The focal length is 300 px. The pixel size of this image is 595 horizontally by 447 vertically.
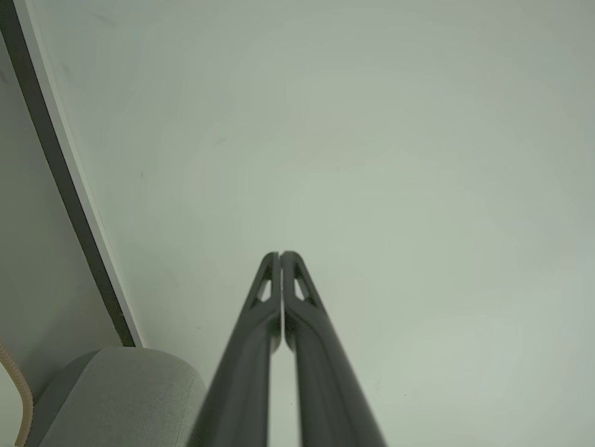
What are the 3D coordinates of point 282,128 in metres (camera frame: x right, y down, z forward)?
(-0.030, -0.185, 0.600)

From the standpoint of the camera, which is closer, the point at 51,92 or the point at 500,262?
the point at 51,92

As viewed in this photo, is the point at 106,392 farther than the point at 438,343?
No

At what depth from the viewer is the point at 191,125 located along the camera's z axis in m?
0.590

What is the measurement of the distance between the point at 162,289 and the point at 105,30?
600 millimetres

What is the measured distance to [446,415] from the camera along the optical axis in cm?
114.2

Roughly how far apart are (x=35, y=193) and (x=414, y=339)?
3.408ft

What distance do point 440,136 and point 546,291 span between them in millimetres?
561

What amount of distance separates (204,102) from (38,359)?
63.5 centimetres

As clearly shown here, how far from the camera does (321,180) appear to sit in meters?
0.657

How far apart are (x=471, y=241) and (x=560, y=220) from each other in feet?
0.640

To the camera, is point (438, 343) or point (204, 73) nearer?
point (204, 73)

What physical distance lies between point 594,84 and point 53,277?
1.154 m

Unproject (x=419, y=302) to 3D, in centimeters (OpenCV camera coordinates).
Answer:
(33.2, 21.5, 84.5)

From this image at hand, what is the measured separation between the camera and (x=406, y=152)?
0.633m

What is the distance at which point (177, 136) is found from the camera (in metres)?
0.599

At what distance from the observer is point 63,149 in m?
0.588

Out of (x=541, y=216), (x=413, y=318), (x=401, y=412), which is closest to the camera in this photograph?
(x=541, y=216)

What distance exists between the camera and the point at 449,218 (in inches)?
28.15

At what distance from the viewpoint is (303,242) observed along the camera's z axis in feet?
2.415

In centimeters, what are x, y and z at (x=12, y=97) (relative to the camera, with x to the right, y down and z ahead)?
(-53.3, -23.7, 51.8)

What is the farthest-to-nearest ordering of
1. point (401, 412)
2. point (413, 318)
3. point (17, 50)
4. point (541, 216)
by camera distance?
point (401, 412) > point (413, 318) > point (541, 216) > point (17, 50)

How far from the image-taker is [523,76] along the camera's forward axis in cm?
56.8
